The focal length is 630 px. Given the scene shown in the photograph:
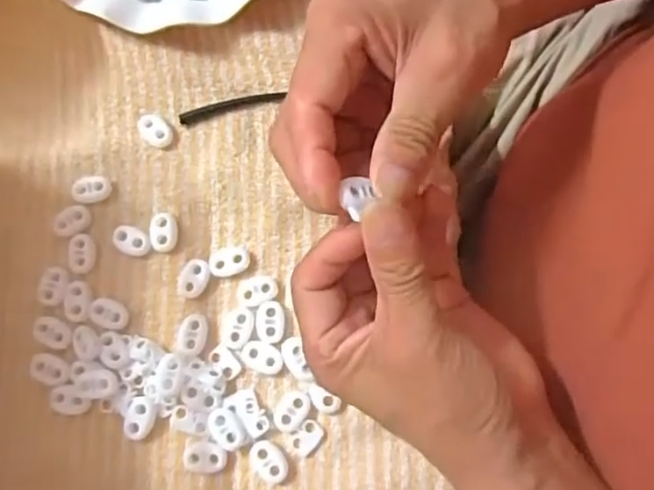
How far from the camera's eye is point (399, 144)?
0.247 m

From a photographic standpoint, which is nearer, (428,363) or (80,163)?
(428,363)

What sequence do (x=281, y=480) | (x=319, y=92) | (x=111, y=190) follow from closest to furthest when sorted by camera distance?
(x=319, y=92) < (x=281, y=480) < (x=111, y=190)

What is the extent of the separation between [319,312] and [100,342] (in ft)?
0.465

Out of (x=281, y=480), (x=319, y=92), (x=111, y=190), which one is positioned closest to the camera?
(x=319, y=92)

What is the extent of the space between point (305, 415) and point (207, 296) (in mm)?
85

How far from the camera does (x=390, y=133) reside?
247 mm

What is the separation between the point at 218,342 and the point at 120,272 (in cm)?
7.0

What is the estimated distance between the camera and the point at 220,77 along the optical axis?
37.5 cm

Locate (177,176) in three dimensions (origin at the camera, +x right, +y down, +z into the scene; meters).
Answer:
(-0.087, -0.040, 0.366)

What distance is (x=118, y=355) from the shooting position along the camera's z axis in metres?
0.340

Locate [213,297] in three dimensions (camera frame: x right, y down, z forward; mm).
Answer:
(-63, 29, 351)

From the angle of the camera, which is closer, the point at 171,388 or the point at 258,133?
the point at 171,388

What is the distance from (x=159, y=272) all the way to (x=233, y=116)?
10.2 cm

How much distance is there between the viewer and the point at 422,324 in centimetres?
24.1

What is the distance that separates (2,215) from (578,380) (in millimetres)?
321

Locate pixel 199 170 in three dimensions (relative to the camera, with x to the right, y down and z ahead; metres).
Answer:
(-0.074, -0.043, 0.366)

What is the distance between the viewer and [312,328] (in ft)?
0.885

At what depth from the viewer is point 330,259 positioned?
259mm

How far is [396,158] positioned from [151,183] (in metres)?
0.179

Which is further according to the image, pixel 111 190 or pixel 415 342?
pixel 111 190

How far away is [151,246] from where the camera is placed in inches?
13.96

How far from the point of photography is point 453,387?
0.241 m
